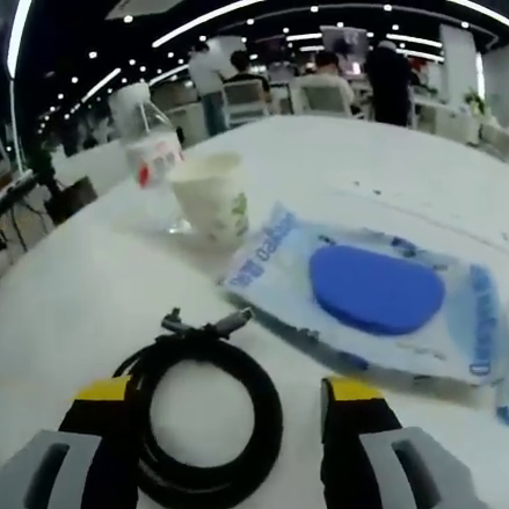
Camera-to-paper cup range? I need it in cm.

Roughly 17.8 centimeters from the viewpoint.

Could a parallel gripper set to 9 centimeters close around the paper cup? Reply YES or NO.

YES

